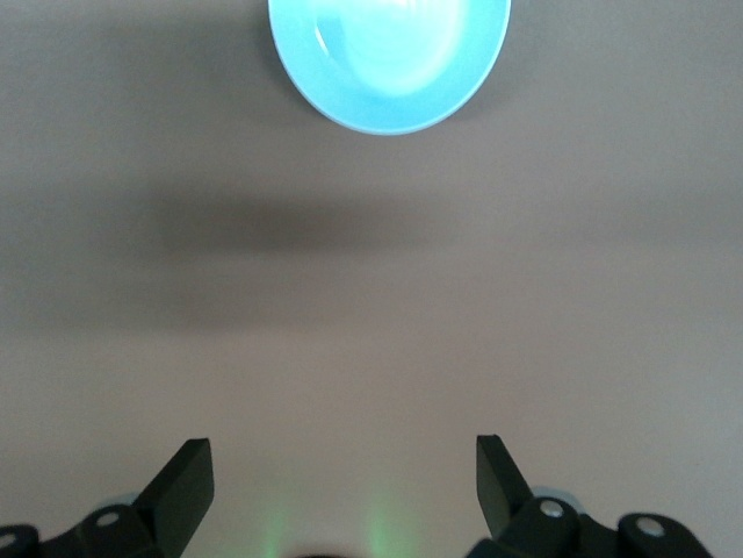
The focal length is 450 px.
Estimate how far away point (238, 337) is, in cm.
38.0
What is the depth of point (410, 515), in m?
0.51
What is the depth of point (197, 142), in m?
0.29
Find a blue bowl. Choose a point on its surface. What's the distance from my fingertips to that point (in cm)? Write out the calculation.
Where the fingertips would meet: pixel (344, 444), depth ≈ 16.4 cm
Blue bowl: pixel (386, 66), depth ≈ 26.9 cm
Ahead = object depth - fingertip depth = 26.9 - 16.4 = 10.5 cm
Right of the fingertips ≈ 1.8 cm
Down from the fingertips ≈ -18.8 cm
Total distance = √(ahead² + right² + down²) = √(10.5² + 1.8² + (-18.8)²) = 21.6 cm
